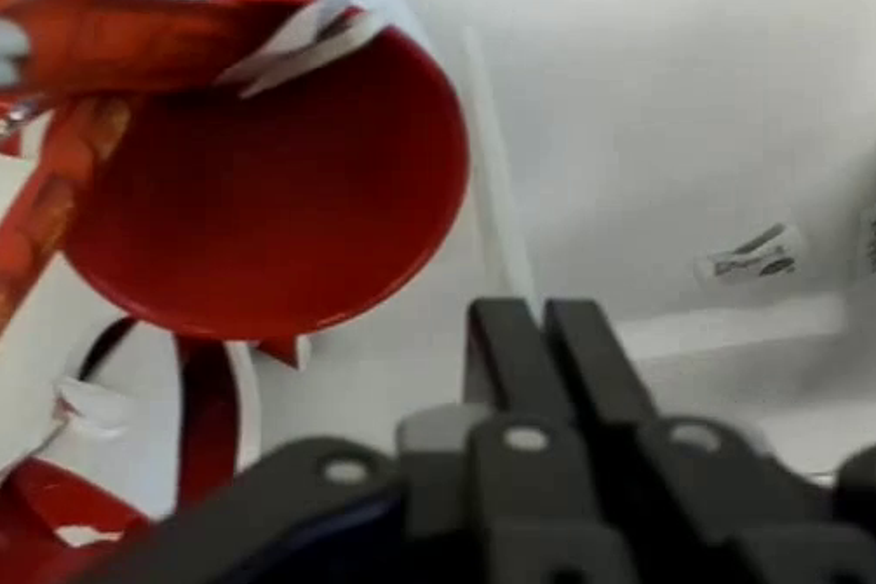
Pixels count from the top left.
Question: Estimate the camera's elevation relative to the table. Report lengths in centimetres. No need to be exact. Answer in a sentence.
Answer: The camera is at 32 cm.

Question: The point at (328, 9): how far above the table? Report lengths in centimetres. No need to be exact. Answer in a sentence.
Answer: It's 11 cm up.

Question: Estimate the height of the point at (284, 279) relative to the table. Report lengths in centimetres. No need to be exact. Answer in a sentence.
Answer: It's 10 cm up.

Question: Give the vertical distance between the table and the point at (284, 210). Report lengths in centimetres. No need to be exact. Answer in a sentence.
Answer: Its height is 8 cm.

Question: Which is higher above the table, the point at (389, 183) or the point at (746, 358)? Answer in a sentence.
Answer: The point at (389, 183) is higher.

